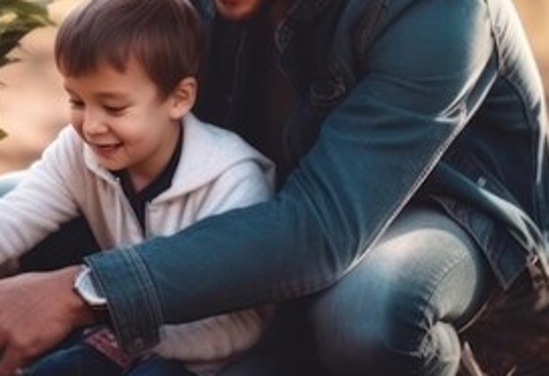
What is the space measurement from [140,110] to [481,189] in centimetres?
91

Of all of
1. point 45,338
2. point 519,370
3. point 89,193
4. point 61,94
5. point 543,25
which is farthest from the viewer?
point 543,25

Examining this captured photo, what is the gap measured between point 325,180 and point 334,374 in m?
0.52

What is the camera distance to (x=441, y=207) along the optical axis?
3.02 meters

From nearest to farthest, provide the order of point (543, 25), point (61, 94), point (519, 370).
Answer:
point (519, 370), point (61, 94), point (543, 25)

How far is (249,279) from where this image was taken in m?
2.52

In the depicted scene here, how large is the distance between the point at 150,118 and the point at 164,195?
0.19 metres

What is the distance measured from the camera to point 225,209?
2787 millimetres

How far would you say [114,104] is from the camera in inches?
109

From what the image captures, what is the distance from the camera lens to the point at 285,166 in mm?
3146

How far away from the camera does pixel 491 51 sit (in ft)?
9.62

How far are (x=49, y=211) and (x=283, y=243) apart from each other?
76cm

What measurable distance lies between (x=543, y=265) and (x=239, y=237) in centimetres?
103

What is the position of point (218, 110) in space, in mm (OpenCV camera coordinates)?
(-159, -223, 3278)

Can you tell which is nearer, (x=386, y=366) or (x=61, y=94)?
(x=386, y=366)

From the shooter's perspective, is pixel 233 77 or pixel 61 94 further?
pixel 61 94

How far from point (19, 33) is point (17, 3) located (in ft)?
0.34

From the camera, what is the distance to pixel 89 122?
9.04 feet

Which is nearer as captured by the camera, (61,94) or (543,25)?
(61,94)

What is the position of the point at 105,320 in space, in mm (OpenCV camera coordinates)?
(-374, 294, 2536)

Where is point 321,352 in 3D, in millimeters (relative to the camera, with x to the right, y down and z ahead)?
(109, 387, 2771)

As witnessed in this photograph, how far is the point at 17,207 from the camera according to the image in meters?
2.94

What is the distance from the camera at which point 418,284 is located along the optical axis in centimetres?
274
